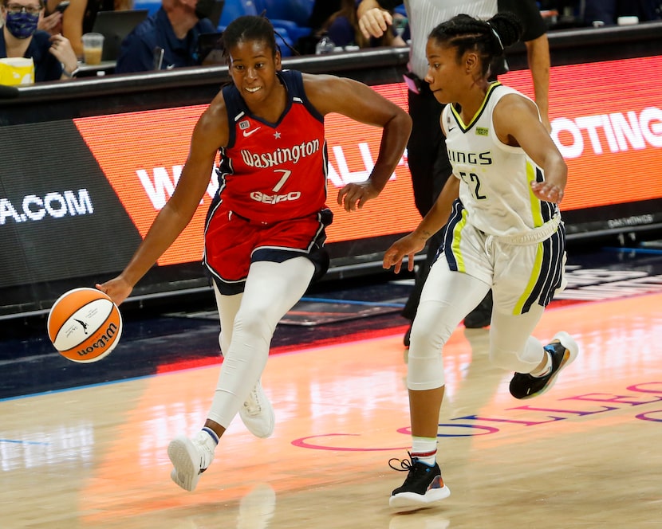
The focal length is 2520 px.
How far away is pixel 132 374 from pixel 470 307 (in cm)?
486

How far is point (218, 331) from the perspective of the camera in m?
16.1

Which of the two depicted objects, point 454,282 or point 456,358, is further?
point 456,358

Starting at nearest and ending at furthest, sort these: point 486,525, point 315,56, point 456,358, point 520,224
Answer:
point 486,525 → point 520,224 → point 456,358 → point 315,56

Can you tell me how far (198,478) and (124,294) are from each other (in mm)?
1099

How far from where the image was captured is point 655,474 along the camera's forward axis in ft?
29.7

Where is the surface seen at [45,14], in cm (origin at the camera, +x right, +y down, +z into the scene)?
(-239, -209, 2113)

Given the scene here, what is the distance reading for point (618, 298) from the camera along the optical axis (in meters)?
16.7

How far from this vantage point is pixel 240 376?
908cm

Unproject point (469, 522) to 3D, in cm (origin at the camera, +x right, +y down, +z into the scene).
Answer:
(45, 83, 816)

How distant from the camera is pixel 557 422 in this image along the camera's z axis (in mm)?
10870

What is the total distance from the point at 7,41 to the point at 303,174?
7461 millimetres

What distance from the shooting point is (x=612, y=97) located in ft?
64.6

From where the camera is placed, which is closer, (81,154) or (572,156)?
(81,154)

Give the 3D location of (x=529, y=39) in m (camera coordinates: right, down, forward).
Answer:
(1.14, -1.29, 14.47)

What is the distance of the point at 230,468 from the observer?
32.7 feet

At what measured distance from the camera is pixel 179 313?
1730 cm

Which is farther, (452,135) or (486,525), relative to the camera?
(452,135)

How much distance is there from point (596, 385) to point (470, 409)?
3.04 ft

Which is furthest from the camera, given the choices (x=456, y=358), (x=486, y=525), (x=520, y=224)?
(x=456, y=358)

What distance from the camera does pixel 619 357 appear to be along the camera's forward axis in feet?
43.7

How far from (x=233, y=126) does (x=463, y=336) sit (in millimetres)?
5551

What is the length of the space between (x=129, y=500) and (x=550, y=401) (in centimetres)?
312
